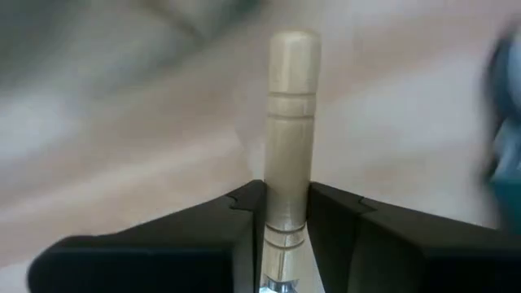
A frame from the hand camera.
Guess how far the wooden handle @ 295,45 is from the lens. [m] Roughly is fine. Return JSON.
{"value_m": 0.08}
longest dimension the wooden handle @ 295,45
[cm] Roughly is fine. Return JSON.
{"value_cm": 7}
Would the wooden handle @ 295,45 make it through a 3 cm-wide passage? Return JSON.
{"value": true}
